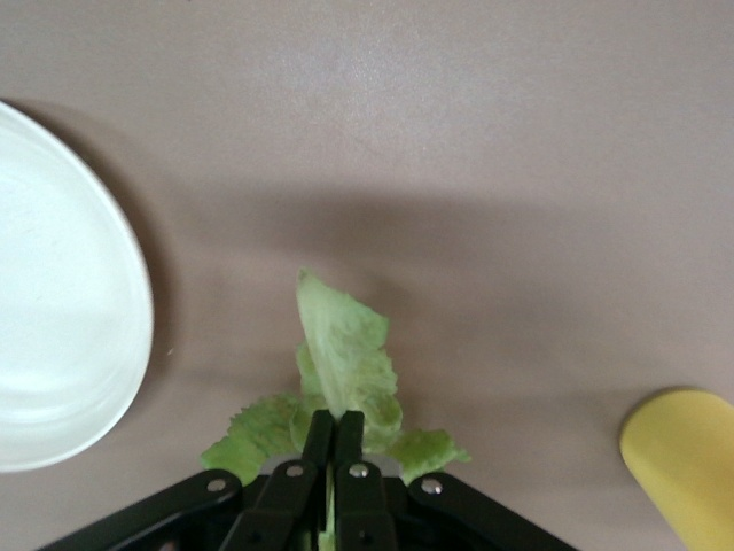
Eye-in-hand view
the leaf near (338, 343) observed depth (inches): 6.9
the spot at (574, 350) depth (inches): 9.3
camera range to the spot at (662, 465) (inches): 8.5
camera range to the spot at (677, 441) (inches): 8.4
